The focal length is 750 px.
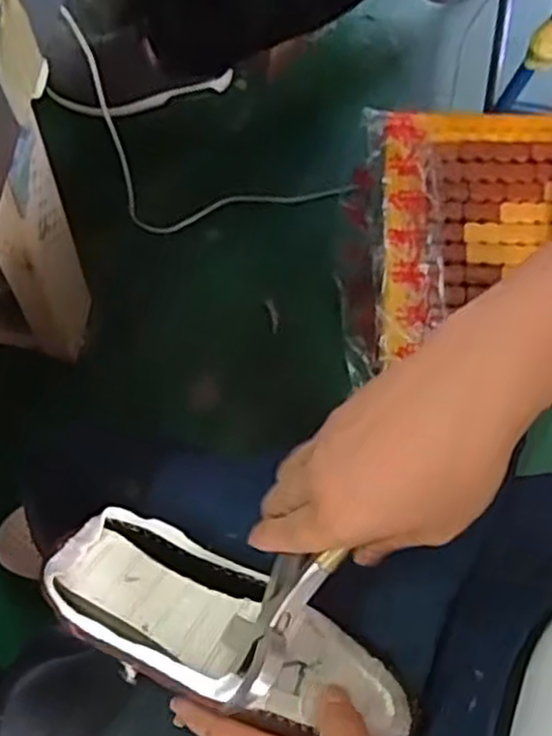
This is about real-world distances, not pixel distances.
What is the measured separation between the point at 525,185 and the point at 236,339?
1.635ft

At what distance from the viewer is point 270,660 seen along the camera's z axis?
1.197ft

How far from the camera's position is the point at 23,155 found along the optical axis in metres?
0.738

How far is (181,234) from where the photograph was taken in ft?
3.593

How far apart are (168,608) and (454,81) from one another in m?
1.087

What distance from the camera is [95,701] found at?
0.436m

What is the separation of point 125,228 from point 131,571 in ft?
2.259

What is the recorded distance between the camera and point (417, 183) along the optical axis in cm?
66.3

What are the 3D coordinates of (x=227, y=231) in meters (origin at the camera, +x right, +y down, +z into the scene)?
(-0.075, -0.176, 1.123)

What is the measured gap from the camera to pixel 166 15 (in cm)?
107.0

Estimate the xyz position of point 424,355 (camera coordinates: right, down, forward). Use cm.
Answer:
(6.2, -0.1, 34.6)

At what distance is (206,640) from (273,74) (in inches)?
39.87

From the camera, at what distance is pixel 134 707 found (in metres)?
0.434

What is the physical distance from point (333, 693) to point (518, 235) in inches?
15.61

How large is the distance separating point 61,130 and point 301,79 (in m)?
0.431

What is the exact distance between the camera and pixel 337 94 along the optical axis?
1.282m

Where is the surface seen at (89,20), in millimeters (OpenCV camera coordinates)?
(-303, -520, 1304)

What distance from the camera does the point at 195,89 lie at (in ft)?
3.933
